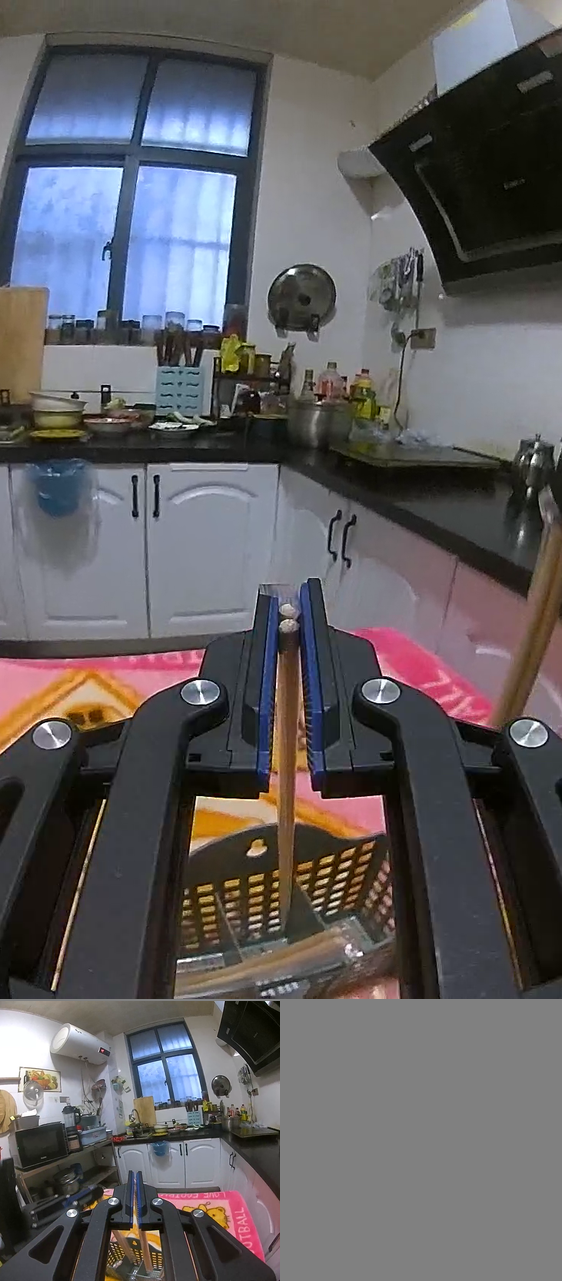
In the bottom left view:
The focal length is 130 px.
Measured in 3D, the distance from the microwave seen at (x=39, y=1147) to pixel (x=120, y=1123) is 5 feet.
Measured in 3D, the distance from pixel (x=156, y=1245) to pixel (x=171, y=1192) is 4 feet.
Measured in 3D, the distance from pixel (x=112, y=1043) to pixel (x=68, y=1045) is 4 feet.
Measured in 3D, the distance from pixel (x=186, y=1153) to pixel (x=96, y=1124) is 4 feet.
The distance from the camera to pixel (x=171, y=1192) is 5 feet.
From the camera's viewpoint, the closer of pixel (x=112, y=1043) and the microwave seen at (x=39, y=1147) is the microwave seen at (x=39, y=1147).
